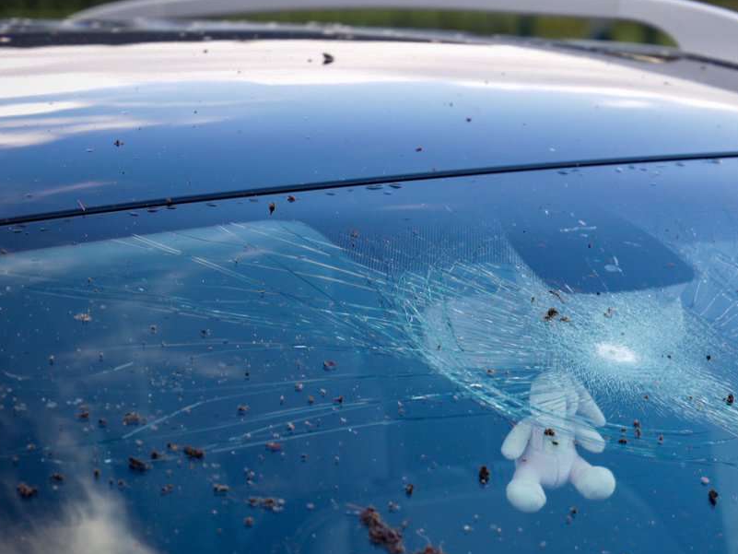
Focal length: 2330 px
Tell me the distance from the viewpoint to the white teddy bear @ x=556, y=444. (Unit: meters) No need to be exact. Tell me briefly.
The white teddy bear @ x=556, y=444 sits about 2.5m away.

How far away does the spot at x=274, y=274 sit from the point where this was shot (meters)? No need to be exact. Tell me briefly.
The camera is 2.6m from the spot at x=274, y=274.

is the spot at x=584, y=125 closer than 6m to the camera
yes

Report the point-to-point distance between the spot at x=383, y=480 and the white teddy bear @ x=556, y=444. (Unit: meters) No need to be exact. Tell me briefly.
Estimated: 0.2m.

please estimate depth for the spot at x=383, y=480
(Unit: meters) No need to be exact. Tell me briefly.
Estimated at 2.5m.

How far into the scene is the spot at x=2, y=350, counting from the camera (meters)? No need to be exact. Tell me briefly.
2.5m or so.

